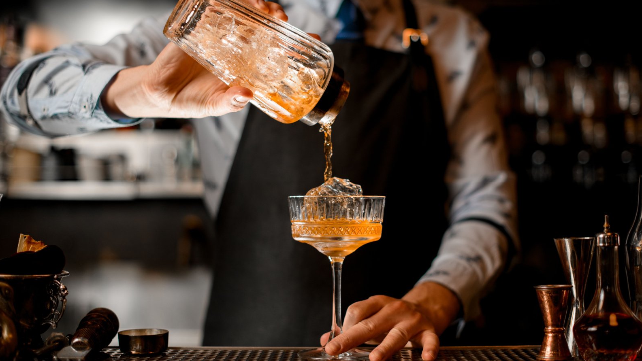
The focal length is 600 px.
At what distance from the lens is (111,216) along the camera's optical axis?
3281 millimetres

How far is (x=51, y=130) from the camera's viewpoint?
133cm

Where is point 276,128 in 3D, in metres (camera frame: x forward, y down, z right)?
(1.55, -0.14, -0.11)

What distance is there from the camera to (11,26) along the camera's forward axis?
300cm

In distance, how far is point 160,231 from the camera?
329 centimetres

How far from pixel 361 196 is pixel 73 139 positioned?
8.49 feet

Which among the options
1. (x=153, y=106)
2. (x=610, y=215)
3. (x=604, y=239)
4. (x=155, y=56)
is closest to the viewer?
(x=604, y=239)

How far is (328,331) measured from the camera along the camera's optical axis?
1455 mm

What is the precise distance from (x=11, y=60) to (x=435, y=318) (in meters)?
2.66

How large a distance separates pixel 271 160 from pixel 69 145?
197 cm

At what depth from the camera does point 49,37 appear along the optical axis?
3.21m

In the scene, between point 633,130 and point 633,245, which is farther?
point 633,130

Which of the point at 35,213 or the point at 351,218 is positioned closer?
the point at 351,218

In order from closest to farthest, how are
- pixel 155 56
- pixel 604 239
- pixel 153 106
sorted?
pixel 604 239, pixel 153 106, pixel 155 56

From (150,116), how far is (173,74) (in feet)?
0.58

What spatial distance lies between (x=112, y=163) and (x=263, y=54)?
7.72 ft

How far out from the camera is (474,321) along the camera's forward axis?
143cm

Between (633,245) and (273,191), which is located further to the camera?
(273,191)

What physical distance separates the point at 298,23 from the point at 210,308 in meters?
0.80

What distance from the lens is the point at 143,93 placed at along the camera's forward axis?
1.08 meters

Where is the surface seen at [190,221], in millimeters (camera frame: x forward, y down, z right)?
(3200, 220, -701)

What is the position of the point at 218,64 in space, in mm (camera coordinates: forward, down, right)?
(911, -177, -156)

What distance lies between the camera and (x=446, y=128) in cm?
161
